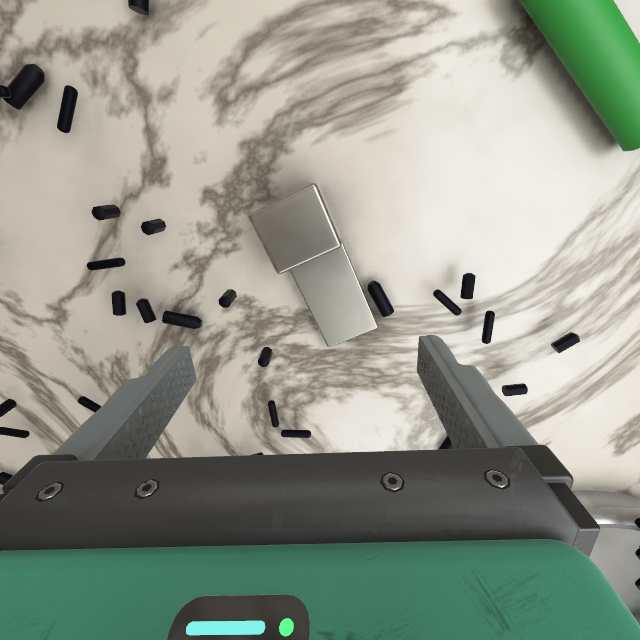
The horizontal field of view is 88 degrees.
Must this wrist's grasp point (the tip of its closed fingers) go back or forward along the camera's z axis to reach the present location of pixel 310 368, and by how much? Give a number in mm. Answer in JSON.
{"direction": "forward", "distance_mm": 156}

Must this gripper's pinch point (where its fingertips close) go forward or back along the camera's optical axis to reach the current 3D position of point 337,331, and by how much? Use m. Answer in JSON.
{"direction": "forward", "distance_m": 0.131}

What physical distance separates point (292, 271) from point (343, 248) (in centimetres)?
4.6

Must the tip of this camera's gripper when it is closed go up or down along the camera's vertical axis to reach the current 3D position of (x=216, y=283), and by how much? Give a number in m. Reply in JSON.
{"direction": "up", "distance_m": 0.051}

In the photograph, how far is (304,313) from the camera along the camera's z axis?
297 millimetres

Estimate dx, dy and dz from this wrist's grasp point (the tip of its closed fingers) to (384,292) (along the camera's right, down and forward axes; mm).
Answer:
(63, -42, 118)

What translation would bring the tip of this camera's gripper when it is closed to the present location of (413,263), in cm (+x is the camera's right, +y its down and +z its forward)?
(8.7, -6.7, 11.5)

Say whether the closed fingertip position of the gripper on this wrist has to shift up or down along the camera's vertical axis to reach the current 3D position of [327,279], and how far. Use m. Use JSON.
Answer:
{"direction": "up", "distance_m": 0.053}

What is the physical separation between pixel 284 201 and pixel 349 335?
0.133 m

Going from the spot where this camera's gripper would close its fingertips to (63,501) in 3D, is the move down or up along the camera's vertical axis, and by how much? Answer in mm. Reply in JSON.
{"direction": "down", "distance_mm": 18}

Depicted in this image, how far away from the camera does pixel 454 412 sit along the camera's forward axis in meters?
0.113

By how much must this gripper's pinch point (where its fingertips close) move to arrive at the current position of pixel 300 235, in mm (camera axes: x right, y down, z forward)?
(-5, -75, 55)

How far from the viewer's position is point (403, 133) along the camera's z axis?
0.792ft

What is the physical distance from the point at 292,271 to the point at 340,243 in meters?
0.065

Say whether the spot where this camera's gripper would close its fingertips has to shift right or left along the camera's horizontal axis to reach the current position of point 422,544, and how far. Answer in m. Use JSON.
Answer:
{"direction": "right", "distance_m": 0.025}

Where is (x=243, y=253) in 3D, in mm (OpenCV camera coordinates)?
(-64, -56, 277)

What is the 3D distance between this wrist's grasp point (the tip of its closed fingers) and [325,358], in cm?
15.3

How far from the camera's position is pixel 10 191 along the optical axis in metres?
0.262

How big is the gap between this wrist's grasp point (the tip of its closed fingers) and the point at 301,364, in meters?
0.157

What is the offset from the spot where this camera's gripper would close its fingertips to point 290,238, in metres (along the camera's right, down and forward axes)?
(-0.012, -0.073, 0.056)
